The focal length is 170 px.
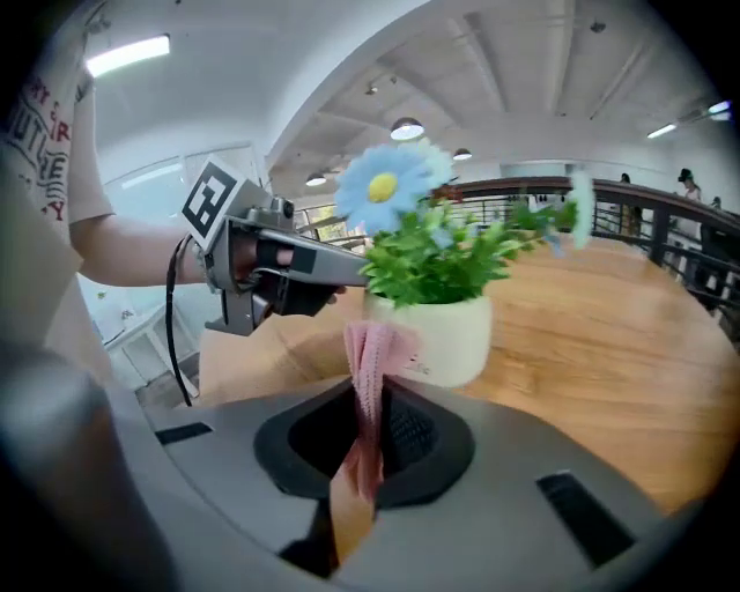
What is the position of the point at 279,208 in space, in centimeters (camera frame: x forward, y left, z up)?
(15.6, 9.3, 8.4)

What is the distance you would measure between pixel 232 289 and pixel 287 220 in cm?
8.8

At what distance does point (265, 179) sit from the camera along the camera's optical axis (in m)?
1.857

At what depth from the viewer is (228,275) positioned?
0.426 ft

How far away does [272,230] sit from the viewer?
0.447ft

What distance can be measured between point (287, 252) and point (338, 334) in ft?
0.503

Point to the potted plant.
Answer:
(433, 328)

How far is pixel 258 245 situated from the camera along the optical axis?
140 millimetres

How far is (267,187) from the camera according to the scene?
186.8cm

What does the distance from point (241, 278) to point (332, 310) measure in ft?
0.621

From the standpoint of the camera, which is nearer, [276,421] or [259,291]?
[276,421]

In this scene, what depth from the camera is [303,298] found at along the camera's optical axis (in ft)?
0.613

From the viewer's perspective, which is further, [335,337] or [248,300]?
[335,337]

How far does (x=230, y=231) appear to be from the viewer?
0.121 metres

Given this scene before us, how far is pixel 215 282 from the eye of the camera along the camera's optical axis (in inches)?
5.42

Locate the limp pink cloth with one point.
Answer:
(372, 353)

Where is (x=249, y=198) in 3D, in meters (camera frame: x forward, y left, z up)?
(0.131, 0.112, 0.086)

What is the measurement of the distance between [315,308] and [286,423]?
0.152 m

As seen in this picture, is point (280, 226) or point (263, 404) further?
point (280, 226)
